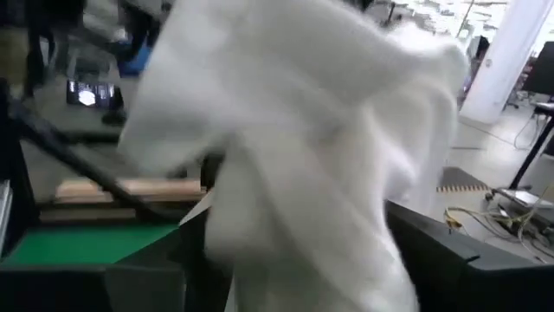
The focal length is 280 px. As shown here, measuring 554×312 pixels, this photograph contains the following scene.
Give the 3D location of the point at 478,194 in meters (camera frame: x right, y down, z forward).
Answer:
(2.060, 0.385, 2.912)

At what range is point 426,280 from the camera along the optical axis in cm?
8.1

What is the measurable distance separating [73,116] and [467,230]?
271.9 cm

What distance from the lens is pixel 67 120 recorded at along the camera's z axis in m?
0.849

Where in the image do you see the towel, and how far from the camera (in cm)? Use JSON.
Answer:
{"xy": [302, 130], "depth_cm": 8.4}

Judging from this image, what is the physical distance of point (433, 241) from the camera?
0.251 ft

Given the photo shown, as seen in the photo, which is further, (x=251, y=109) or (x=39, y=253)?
(x=39, y=253)

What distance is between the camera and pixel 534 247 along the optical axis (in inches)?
87.97

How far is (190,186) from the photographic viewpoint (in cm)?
73.7

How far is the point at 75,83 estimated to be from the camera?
3.128ft

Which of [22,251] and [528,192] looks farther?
[528,192]

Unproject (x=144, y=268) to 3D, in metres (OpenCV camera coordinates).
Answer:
(-0.027, 0.022, 0.055)

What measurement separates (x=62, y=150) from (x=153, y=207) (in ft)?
0.655

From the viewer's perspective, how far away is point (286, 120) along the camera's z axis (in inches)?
3.37

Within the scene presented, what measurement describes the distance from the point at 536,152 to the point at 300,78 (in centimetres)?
365.5

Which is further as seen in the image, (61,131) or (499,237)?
(499,237)

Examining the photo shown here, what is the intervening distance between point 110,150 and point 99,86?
0.929 feet

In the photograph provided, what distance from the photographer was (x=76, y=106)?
37.38 inches
